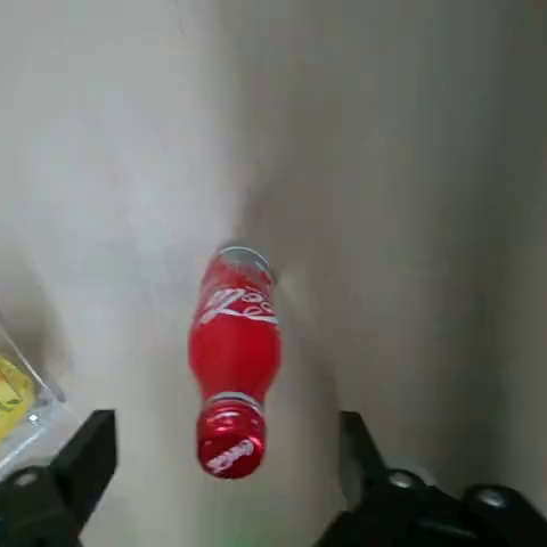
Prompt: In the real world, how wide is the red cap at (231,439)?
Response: 2.7 centimetres wide.

